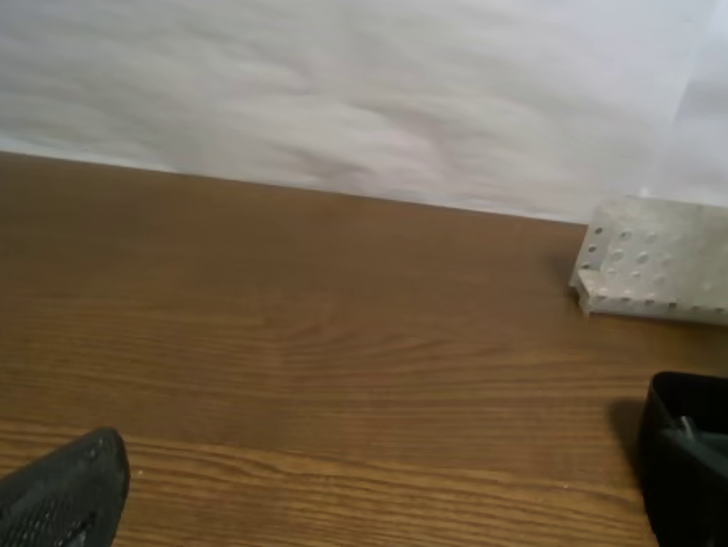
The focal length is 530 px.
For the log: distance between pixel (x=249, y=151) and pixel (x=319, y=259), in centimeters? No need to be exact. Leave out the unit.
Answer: 20
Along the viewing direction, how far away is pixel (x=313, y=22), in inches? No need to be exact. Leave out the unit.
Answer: 21
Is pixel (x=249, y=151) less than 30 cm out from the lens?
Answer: Nope
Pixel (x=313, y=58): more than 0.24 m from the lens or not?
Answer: Yep
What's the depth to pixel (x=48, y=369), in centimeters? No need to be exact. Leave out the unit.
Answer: 35
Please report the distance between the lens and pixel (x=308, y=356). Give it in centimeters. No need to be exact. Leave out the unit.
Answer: 38
